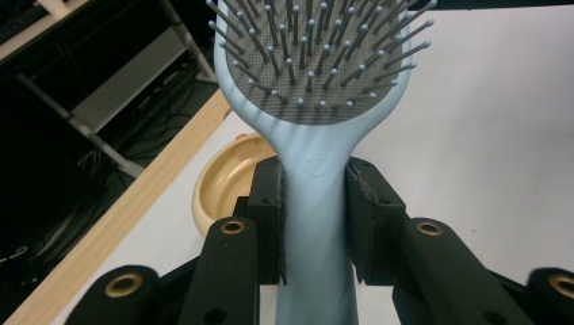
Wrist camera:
Prompt: closer one? the point at <164, 79> / the handle at pixel <314, 224>
Response: The handle at pixel <314, 224>.

Prompt: Which object lies further away from the lens, the point at <571, 157> or the point at <313, 95>?
Response: The point at <571, 157>.

Prompt: Tell me the distance between the camera and the point at <330, 103>.
Response: 8.0 centimeters.

Prompt: Can you tell if the point at <99, 267> is closer to the camera than the point at <138, 76>?
Response: Yes.

Prompt: The handle at pixel <314, 224> from the point at <99, 267>, distance?
Response: 35.9 centimeters.

Prompt: What's the distance from my viewpoint to the point at <486, 107>?
Response: 30.0 centimeters.

Prompt: What distance is there between the point at <164, 79> and the point at <138, 76>?
Response: 44.4 centimeters.

Prompt: I want to know how far the point at <313, 95> is from the point at <571, 157>.
Response: 28.5 centimeters.

